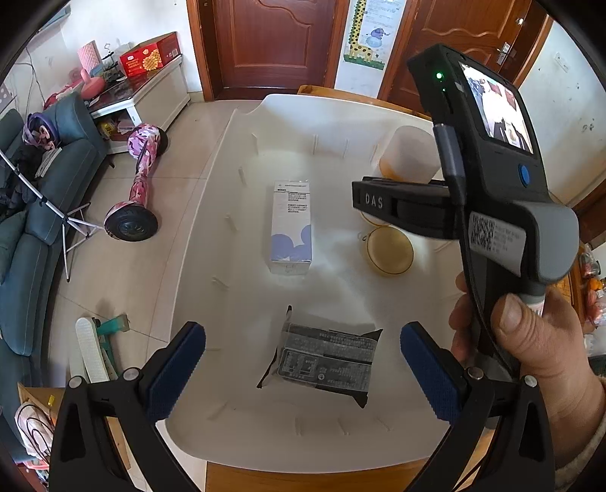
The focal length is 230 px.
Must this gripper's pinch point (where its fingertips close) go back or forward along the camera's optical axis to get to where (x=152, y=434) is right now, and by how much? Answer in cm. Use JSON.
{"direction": "back", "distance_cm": 9.1}

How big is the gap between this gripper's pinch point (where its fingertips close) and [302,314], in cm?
7.9

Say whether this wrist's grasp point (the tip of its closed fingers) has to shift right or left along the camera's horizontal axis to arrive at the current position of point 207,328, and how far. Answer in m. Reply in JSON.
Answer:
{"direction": "left", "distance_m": 0.073}

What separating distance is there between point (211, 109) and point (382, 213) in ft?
5.476

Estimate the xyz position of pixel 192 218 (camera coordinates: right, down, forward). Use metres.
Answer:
(-0.488, -0.184, 0.963)

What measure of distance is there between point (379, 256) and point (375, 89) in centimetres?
147.4

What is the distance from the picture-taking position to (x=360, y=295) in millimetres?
218

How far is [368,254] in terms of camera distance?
0.722 feet

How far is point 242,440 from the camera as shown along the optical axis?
0.406 ft

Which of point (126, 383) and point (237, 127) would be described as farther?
point (237, 127)

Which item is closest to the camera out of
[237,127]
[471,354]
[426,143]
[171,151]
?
[471,354]

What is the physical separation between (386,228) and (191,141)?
1.349m

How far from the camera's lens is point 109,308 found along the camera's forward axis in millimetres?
786

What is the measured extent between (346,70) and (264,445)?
160.4 centimetres

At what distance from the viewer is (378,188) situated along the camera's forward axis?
0.116m

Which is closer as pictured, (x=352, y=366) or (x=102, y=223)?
(x=352, y=366)

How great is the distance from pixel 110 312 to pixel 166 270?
1.216ft

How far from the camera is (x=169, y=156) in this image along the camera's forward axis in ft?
3.593

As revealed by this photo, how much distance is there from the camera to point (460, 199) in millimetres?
73

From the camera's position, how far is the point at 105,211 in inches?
37.51

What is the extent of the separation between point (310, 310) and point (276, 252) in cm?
6.3

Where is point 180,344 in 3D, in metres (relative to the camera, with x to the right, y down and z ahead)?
(-0.050, 0.036, 0.084)

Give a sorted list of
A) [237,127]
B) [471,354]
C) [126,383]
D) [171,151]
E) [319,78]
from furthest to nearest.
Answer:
[319,78], [171,151], [237,127], [471,354], [126,383]

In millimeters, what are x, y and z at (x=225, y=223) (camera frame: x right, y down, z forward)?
(-67, -33, 199)

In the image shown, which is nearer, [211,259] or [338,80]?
[211,259]

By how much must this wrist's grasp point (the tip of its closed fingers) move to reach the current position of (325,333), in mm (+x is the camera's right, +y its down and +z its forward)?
(20, 22, 42)

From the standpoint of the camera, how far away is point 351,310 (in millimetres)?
212
